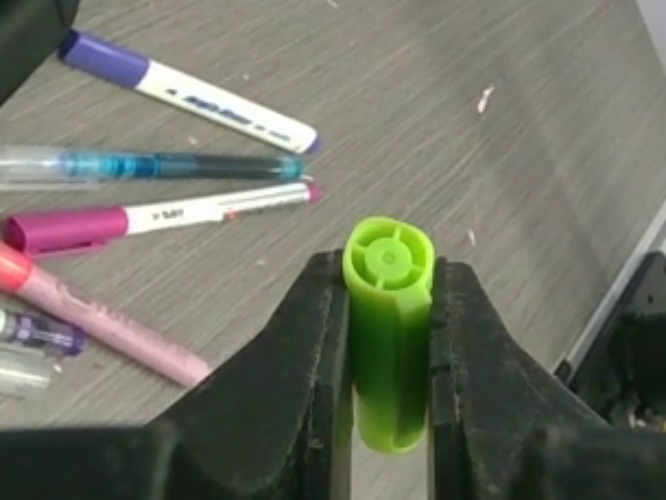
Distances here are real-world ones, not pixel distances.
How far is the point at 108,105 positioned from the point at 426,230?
7.34 inches

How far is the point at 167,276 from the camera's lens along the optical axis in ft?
1.15

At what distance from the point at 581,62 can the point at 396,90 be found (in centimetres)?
22.3

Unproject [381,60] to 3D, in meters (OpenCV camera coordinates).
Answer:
(0.025, -0.096, 0.471)

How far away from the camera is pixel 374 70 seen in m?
0.47

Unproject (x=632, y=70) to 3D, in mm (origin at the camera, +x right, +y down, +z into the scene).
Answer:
(231, -138, 705)

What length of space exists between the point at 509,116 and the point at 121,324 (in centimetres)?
31.1

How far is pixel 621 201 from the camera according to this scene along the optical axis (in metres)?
0.65

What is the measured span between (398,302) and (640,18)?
0.70 meters

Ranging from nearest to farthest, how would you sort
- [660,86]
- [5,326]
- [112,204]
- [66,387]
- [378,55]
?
[5,326] < [66,387] < [112,204] < [378,55] < [660,86]

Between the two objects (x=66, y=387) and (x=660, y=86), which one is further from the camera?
(x=660, y=86)

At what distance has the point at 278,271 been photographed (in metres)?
0.39

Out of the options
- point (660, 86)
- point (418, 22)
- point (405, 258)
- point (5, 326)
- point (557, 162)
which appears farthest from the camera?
point (660, 86)

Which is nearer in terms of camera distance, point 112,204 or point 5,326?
point 5,326

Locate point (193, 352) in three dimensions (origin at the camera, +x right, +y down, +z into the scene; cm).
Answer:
(-5.0, 3.7, 35.5)

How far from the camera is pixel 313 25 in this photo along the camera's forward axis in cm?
43.8

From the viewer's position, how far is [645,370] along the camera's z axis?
0.56 meters

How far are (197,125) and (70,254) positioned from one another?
0.260 feet

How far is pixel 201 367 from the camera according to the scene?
346mm

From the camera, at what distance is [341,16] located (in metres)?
0.45

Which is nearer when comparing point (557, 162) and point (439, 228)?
point (439, 228)

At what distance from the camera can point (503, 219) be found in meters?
0.53

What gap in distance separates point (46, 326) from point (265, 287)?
10.2 centimetres
